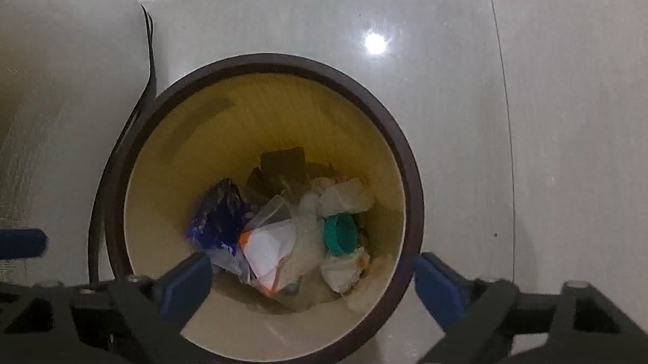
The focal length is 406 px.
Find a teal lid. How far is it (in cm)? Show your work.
Location: (339, 236)
Endpoints: (341, 213), (341, 256)
Size in pixels = 256 - 213 = 43 px
Physical size: about 5.1 cm
Depth = focal length * physical size / size in pixels = 406 * 5.1 / 43 = 48.2 cm
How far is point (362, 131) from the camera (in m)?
0.34
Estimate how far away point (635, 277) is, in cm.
46.3
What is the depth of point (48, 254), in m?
0.43
